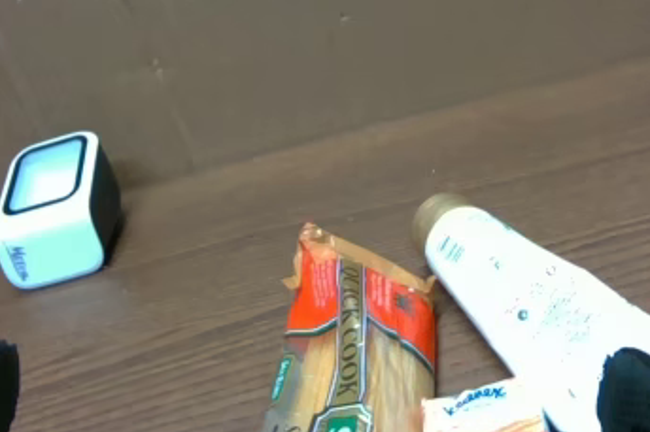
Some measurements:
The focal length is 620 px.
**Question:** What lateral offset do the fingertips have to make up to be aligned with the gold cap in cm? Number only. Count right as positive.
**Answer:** 8.3

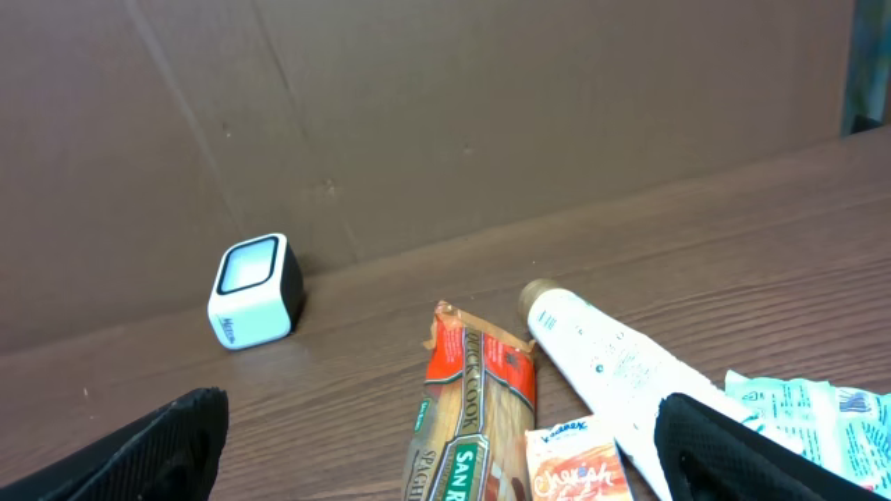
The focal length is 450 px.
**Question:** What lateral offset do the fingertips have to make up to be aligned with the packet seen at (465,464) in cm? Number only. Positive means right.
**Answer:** 1.2

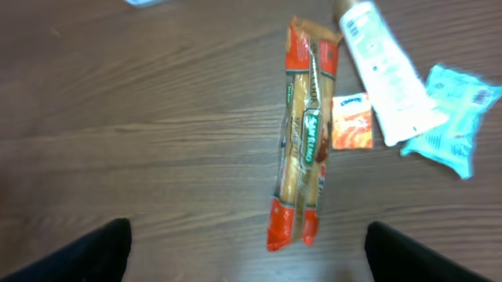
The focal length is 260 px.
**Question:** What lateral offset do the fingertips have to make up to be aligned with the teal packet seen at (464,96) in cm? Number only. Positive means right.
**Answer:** 27.8

